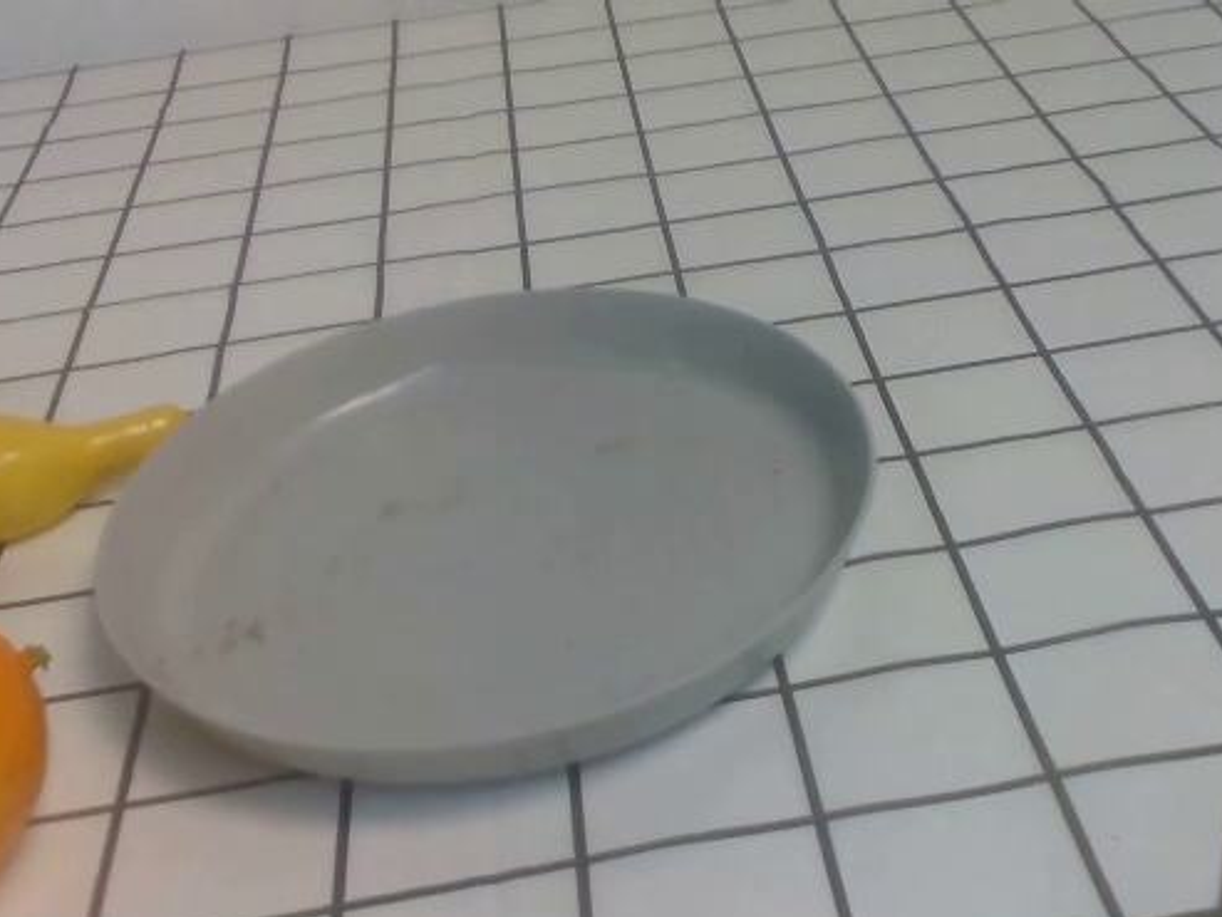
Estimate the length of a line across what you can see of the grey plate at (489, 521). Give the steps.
Real span ≈ 19.4 cm
Edges: (104, 631), (870, 448)
Apparent span = sqrt((870 - 104)^2 + (631 - 448)^2) = 788 px
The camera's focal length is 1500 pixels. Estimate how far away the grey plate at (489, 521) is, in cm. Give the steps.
Distance = focal length * real span / apparent span = 1500 * 19.4 / 788 = 36.9 cm
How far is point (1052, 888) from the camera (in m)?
0.301
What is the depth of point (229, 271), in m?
0.549
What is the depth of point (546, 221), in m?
0.565
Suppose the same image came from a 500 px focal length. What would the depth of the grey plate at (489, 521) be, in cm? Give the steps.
Distance = focal length * real span / apparent span = 500 * 19.4 / 788 = 12.3 cm
